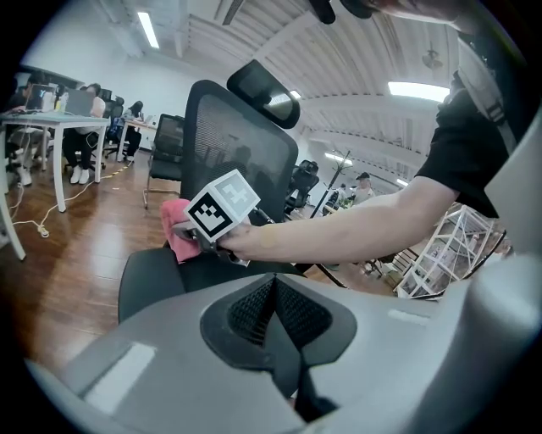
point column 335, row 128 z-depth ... 315.9 cm.
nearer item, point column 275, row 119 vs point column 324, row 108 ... Point column 275, row 119.
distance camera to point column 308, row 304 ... 7.0 cm.
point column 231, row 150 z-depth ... 36.1 cm.
